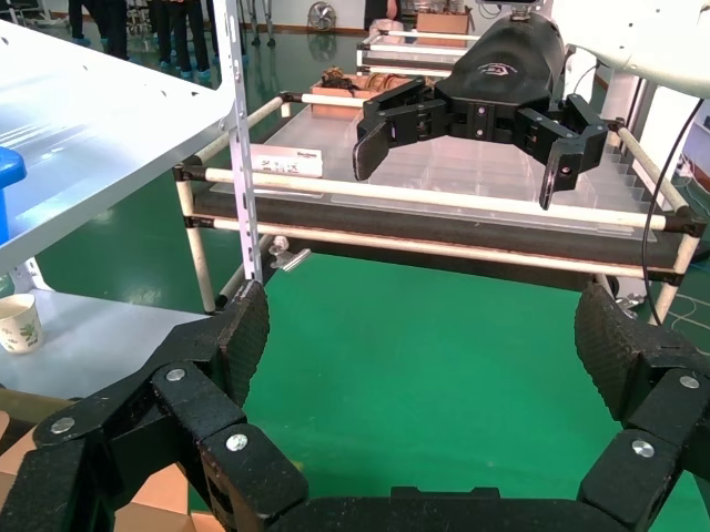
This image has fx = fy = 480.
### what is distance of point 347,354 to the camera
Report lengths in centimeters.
Somewhere near 65.4 centimeters.

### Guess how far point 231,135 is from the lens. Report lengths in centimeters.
65.9 centimeters from the camera.

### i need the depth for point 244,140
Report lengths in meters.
That's 0.669 meters.

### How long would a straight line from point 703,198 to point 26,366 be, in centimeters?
Around 329.7 centimeters, point to point.

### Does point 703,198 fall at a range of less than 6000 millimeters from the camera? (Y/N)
Y

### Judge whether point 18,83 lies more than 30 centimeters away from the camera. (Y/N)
Y

